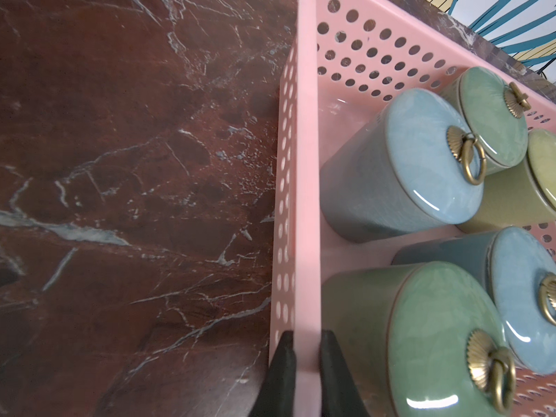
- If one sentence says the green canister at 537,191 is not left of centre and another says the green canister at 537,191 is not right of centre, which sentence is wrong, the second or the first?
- The second.
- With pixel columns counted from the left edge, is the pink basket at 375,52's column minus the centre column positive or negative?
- Positive.
